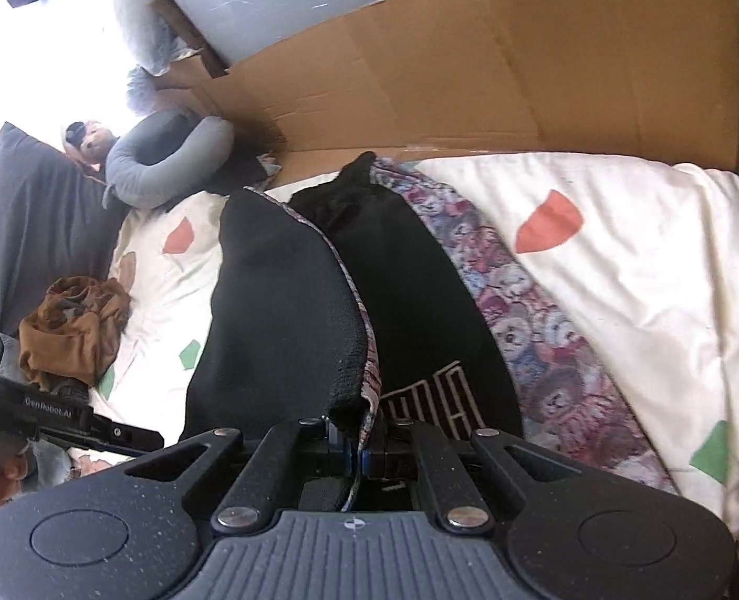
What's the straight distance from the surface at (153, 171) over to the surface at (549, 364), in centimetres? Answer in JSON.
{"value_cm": 70.3}
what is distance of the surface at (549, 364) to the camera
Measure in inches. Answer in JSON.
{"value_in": 9.9}
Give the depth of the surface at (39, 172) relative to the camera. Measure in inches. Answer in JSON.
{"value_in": 22.8}
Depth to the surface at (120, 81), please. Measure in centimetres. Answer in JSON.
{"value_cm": 63.1}
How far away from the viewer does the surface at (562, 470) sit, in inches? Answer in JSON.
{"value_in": 2.7}
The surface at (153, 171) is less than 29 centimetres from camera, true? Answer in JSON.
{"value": false}
